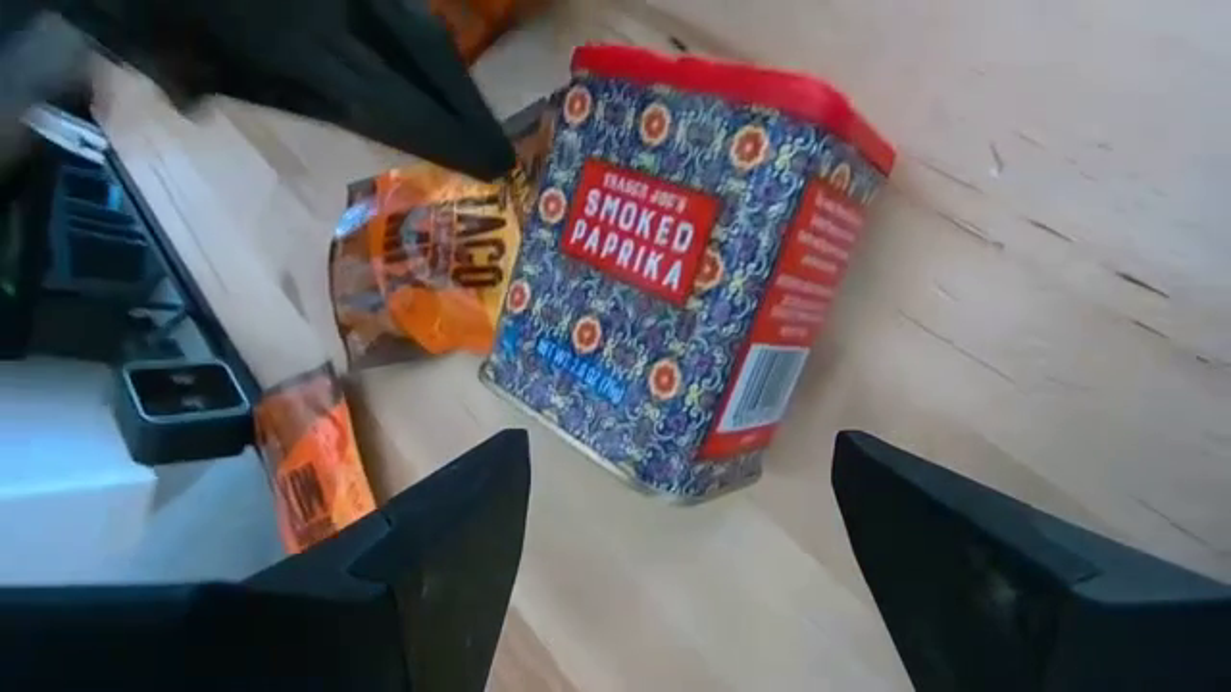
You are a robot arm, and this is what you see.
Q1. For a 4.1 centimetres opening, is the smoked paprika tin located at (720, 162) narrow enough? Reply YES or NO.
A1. NO

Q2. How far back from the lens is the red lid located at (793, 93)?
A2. I'd say 4 inches.

